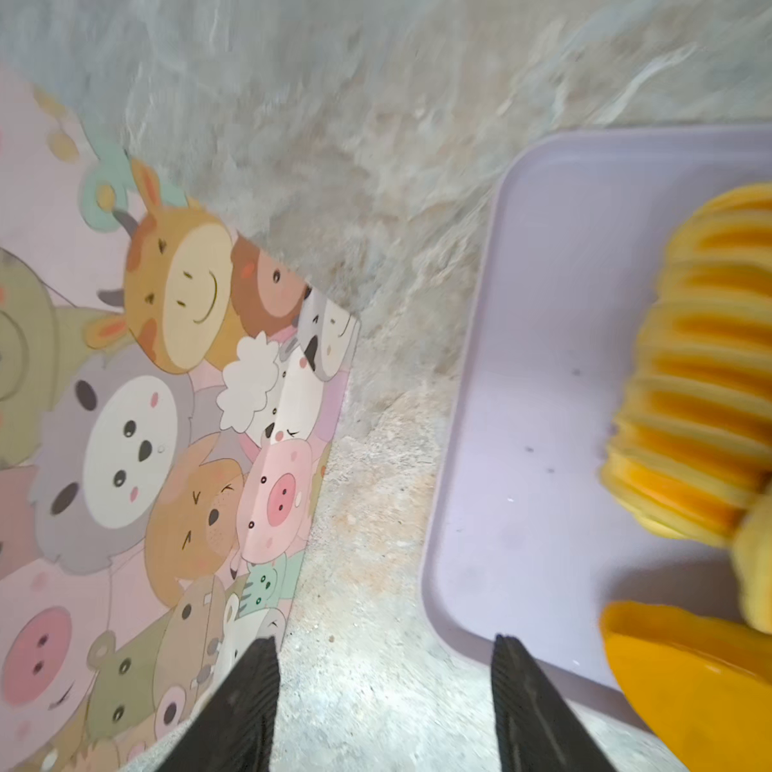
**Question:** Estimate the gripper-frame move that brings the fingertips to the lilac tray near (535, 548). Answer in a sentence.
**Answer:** The hand-frame displacement from the fingertips to the lilac tray near (535, 548) is 8.4 cm to the right, 7.4 cm down and 11.3 cm forward.

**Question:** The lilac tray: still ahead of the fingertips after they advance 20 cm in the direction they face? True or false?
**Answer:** false

